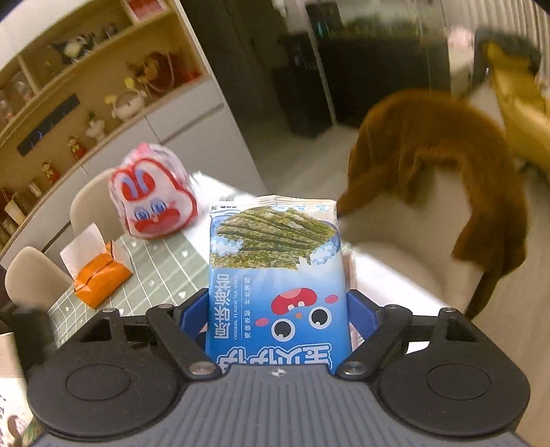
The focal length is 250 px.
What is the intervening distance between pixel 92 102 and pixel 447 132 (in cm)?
166.1

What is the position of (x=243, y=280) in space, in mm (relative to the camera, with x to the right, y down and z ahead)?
(-18, 25, 133)

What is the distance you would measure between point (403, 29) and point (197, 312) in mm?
1968

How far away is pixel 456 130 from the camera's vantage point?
1.341 feet

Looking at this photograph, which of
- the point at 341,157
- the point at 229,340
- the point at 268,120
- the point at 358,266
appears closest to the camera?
the point at 229,340

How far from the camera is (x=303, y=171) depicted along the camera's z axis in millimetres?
1998

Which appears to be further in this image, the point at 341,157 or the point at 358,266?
the point at 341,157

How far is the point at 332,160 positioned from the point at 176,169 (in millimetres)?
1648

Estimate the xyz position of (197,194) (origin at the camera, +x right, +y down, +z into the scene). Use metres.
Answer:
(-0.190, -0.090, 0.583)

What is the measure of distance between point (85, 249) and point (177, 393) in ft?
2.03

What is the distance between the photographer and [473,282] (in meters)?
0.46

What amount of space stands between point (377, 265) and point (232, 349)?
0.973 feet

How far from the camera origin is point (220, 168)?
60.04 inches

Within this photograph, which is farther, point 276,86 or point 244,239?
point 276,86

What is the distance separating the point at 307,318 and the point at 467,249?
1.517ft

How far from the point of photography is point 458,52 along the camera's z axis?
220.4 centimetres

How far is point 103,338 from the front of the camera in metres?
0.07

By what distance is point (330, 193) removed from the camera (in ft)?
5.71

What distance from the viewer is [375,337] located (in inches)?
2.76

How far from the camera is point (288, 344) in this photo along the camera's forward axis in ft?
0.39

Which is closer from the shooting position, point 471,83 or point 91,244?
point 91,244

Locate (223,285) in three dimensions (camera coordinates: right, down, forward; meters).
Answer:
(-0.029, 0.028, 0.132)

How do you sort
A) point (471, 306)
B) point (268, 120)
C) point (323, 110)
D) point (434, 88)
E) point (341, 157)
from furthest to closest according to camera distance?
point (268, 120) > point (323, 110) > point (341, 157) > point (434, 88) > point (471, 306)
